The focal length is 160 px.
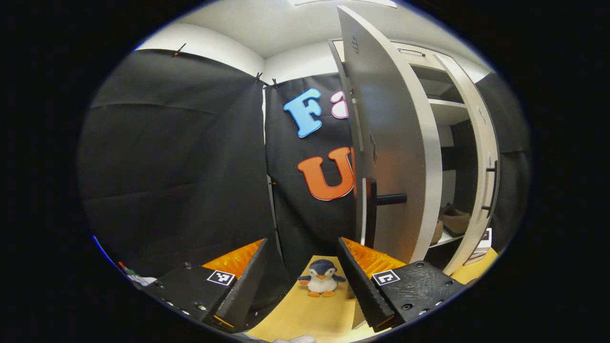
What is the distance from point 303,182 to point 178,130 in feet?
2.690

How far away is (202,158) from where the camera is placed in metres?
0.611

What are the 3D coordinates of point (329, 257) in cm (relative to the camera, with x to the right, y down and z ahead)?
(15.7, 61.7, 83.6)

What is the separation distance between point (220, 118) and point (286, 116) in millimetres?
490

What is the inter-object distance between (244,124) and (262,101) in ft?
0.966

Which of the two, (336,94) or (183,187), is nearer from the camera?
(183,187)

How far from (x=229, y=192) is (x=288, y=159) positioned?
0.462 m

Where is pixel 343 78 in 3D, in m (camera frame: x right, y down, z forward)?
(0.102, -0.285, 0.318)

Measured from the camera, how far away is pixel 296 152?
1013 mm

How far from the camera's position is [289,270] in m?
1.104

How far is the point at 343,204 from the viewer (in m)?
0.939

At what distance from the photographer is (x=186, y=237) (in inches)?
19.17

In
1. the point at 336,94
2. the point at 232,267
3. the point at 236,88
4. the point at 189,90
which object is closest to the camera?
the point at 232,267

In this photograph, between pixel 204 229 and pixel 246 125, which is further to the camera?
pixel 246 125

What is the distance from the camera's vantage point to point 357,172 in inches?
12.96

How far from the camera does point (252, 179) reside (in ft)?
2.941

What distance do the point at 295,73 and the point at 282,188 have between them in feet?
3.664

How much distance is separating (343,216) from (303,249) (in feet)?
1.481

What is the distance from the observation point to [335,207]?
0.958m

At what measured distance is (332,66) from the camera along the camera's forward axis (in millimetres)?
947

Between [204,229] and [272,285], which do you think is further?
[272,285]

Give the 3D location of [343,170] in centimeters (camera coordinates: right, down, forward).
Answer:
(24.4, -2.4, 92.6)

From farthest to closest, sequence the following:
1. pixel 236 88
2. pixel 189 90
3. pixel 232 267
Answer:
1. pixel 236 88
2. pixel 189 90
3. pixel 232 267
